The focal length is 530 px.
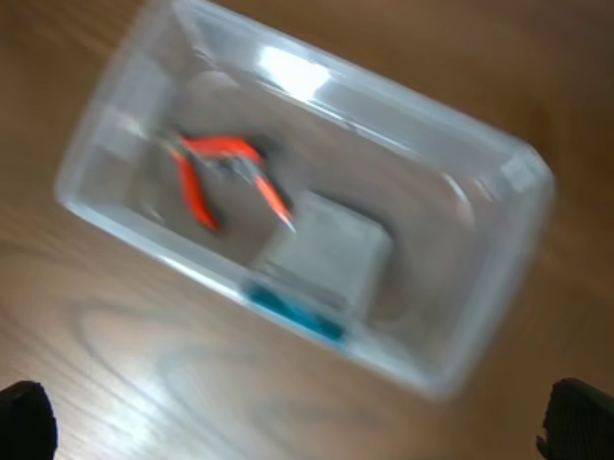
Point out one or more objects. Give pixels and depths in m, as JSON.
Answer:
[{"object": "pliers", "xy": [194, 191], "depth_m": 0.471}, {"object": "container", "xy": [513, 162], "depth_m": 0.387}]

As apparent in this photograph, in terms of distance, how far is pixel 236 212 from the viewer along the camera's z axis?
0.47 metres

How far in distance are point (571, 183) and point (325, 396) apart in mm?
286

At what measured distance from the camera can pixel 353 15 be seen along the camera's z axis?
0.48 metres

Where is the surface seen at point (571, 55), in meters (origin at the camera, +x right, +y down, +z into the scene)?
(0.237, -0.157, 0.477)

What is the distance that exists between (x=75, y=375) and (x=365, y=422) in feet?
0.86

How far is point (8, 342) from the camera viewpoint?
0.47m

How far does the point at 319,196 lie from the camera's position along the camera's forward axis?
18.56 inches

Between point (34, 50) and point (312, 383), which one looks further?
point (34, 50)

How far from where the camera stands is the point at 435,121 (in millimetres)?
392

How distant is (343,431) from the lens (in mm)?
456

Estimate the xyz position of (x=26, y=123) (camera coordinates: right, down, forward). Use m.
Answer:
(-0.265, -0.101, 0.485)

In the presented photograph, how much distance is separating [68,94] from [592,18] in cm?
48.7

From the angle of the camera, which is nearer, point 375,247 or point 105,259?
point 375,247

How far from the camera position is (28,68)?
48.9cm

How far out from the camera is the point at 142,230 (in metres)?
0.47

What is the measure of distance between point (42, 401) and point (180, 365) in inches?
15.41
